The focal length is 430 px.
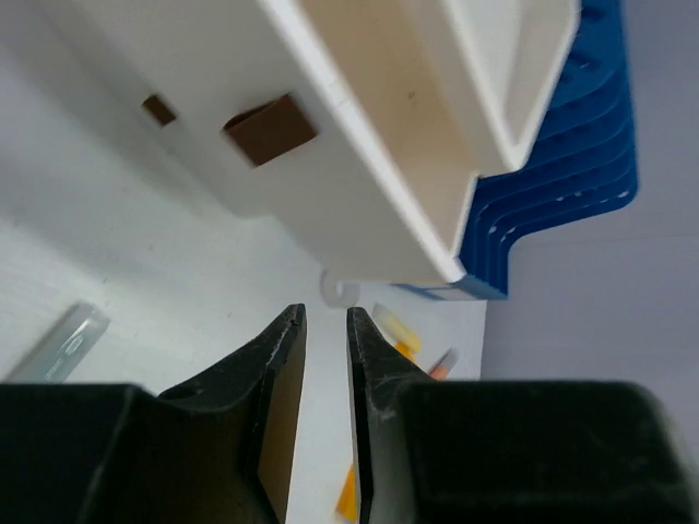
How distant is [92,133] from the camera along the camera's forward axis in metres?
0.296

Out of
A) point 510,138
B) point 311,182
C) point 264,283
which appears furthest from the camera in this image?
point 264,283

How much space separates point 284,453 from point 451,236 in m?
0.183

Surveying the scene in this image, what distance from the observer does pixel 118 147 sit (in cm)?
31.0

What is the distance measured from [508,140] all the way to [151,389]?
0.304 meters

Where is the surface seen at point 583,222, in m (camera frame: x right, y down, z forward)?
(0.518, -0.094, 0.909)

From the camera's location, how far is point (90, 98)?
11.63 inches

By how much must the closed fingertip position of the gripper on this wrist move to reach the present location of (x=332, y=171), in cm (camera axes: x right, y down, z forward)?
(0.2, -5.8, 4.0)

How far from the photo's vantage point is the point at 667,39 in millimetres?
635

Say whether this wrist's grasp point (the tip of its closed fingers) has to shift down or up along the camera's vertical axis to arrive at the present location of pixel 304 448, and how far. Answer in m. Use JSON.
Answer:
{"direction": "down", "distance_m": 0.176}

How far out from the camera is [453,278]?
0.795ft

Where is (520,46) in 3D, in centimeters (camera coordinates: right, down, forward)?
(12.6, -15.4, 29.8)

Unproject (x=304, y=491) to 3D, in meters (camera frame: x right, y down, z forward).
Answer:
(-0.039, 0.239, 0.451)

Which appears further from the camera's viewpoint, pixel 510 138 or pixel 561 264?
pixel 561 264

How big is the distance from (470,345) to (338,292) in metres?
0.444

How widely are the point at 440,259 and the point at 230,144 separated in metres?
0.121

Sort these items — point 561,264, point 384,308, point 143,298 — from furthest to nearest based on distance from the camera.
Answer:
point 561,264
point 384,308
point 143,298

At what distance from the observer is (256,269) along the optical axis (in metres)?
0.412

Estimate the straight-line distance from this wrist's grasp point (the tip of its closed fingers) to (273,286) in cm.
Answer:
28.6

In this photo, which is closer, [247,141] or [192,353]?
[247,141]

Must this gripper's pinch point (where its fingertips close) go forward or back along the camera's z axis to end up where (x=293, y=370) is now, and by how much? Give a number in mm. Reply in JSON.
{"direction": "back", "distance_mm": 46}

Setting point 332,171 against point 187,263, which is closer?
point 332,171

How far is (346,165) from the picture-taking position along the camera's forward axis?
182 mm

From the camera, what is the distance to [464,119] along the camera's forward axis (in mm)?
243

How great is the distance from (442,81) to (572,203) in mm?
436

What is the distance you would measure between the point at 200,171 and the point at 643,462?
1.227 ft

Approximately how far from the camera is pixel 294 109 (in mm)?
162
